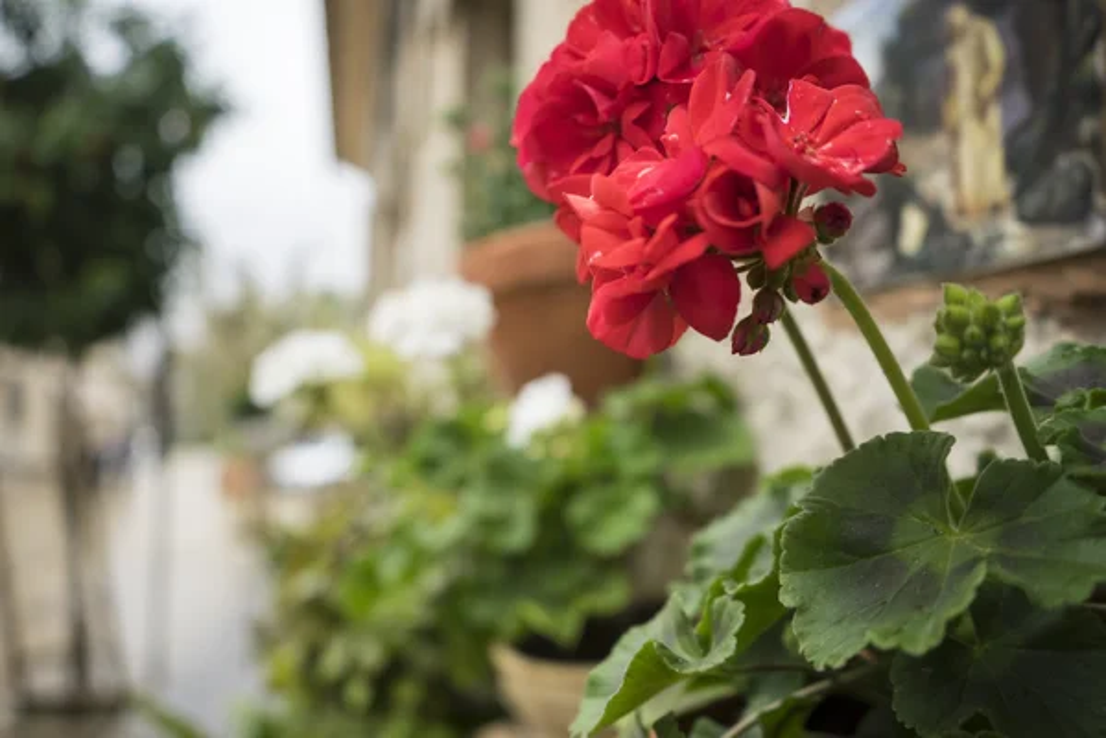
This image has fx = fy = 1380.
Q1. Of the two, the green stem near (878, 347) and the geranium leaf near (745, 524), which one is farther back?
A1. The geranium leaf

